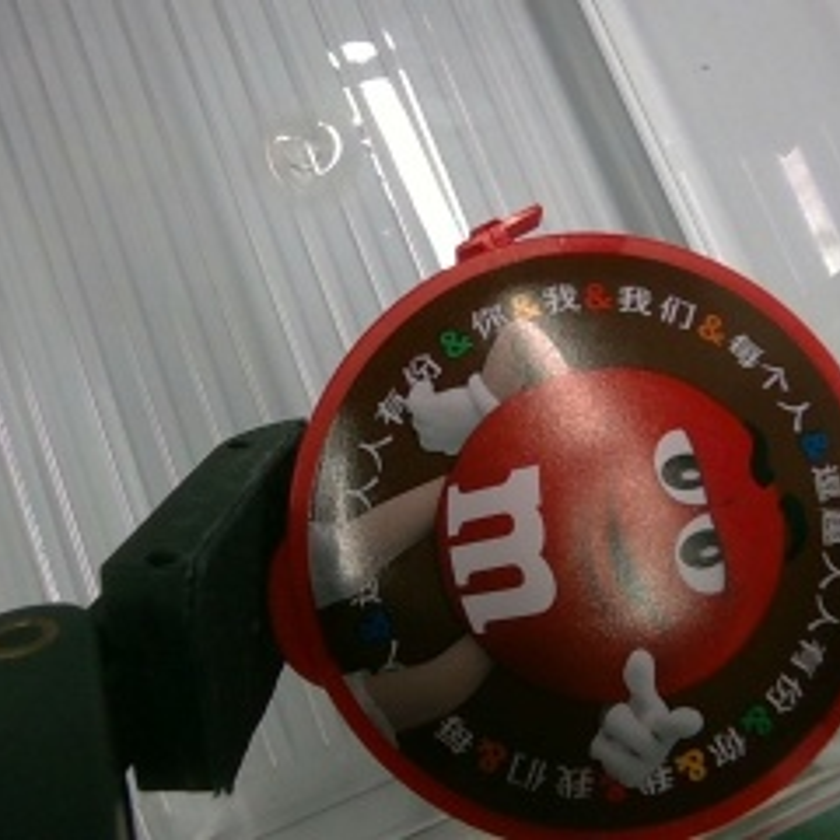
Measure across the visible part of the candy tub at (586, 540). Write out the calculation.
True span ≈ 5.4 cm
Opposite edges: (384, 320), (804, 771)
Span in the image = sqrt((804 - 384)^2 + (771 - 320)^2) = 616 px
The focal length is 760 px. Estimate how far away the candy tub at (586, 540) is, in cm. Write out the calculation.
Depth = focal length * true span / span in the image = 760 * 5.4 / 616 = 6.7 cm
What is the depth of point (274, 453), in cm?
8.2
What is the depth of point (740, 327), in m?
0.071
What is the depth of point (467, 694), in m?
0.065
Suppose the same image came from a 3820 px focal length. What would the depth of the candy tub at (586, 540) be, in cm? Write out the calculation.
Depth = focal length * true span / span in the image = 3820 * 5.4 / 616 = 33.5 cm
